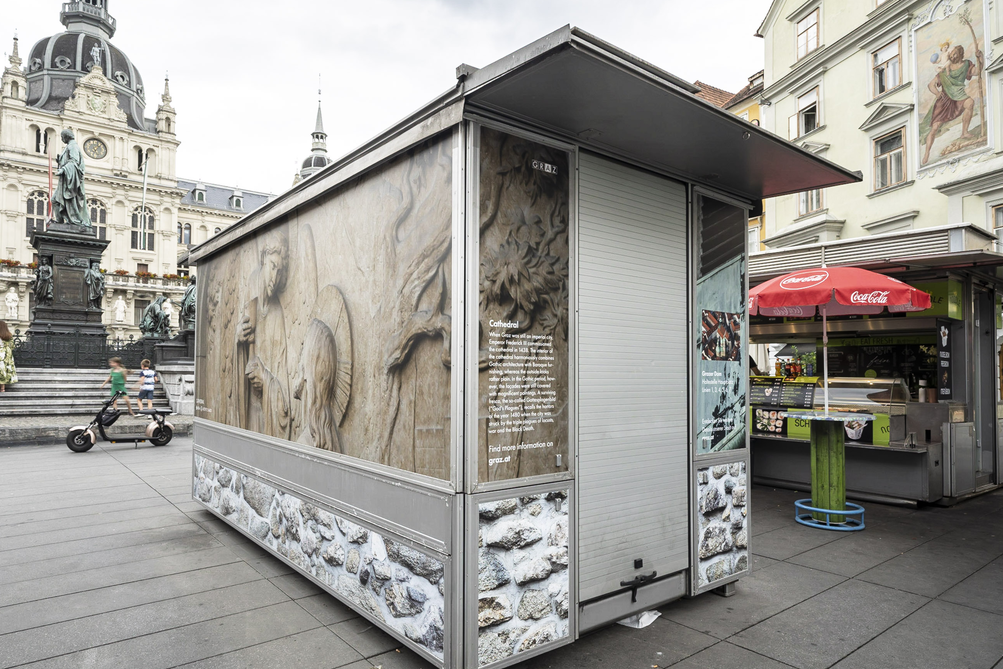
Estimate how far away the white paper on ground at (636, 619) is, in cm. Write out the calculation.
Edge pixels: (624, 625), (660, 612)
True size ~ 24.6 cm
Apparent size = sqrt((660 - 624)**2 + (625 - 612)**2) = 38 px
Focal length ~ 640 px
Distance from the camera = focal length * true size / apparent size = 640 * 24.6 / 38 = 414.3 cm
